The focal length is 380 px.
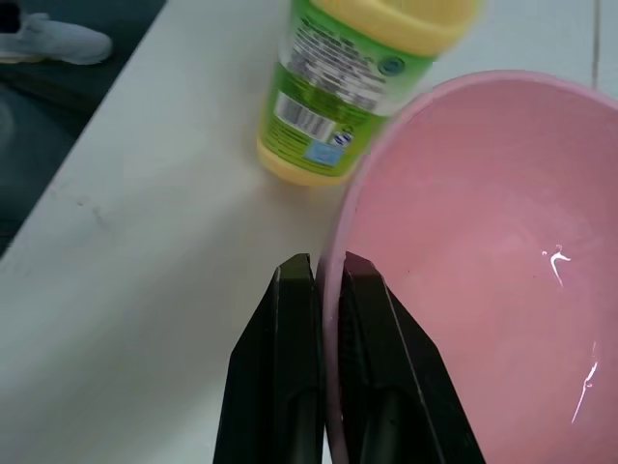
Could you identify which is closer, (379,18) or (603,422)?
(379,18)

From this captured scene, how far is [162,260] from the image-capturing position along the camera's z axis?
191 mm

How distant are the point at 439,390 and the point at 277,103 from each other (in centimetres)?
13.4

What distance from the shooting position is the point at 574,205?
13.7cm

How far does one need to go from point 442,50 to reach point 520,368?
0.387 ft

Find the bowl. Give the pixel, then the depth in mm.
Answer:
[483, 243], 141 mm

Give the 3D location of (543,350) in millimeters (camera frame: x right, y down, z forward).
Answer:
(92, 46, 145)

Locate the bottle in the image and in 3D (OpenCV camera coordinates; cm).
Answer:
(357, 87), at (1.9, -5.2, 13.7)

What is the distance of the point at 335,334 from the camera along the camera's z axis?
72 mm

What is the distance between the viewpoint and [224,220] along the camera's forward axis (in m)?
0.203

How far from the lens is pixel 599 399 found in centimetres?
14.4

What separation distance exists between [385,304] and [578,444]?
128 millimetres

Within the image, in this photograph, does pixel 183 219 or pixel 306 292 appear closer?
pixel 306 292

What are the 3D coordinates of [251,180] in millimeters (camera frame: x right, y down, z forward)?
(-29, -29, 213)

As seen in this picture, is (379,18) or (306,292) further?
(379,18)

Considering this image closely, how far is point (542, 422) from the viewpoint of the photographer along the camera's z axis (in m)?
0.139

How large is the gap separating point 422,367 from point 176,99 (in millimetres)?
208

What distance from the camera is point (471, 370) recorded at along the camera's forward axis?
136 millimetres

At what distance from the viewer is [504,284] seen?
0.474ft
